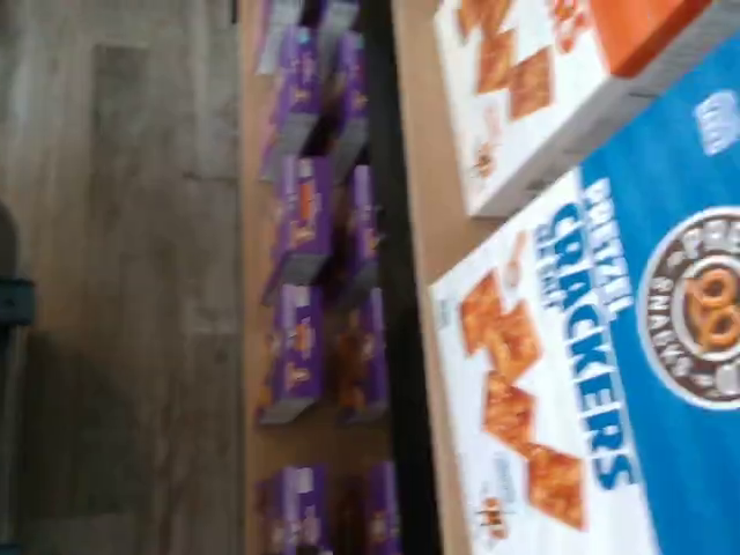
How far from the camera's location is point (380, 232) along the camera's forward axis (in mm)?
443

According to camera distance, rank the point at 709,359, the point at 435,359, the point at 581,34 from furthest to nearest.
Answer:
the point at 435,359 > the point at 581,34 > the point at 709,359

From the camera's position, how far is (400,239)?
1.373 feet

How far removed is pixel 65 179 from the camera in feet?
3.534

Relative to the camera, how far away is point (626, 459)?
232 mm

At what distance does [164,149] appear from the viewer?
1148 mm

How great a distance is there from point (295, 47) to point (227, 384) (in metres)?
0.493

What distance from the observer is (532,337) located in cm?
28.2

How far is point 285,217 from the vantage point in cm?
87.7

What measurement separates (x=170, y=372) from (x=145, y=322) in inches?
3.40

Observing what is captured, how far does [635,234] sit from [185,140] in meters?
1.047

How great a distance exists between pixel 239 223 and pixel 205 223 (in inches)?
2.17

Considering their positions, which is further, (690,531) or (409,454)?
(409,454)

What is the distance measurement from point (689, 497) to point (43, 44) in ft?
4.039

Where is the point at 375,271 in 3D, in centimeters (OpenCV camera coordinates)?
(-0.6, -2.5, 92.7)

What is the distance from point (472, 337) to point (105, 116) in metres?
0.991

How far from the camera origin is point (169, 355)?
103.3 centimetres

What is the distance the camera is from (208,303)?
42.49 inches

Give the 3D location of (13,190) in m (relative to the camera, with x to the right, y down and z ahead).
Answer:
(-0.546, -0.149, 1.046)

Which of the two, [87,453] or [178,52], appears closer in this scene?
[87,453]

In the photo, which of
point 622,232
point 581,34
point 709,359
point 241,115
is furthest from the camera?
point 241,115

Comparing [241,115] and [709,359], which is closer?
[709,359]

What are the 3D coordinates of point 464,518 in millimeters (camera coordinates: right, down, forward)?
(41, 111, 340)
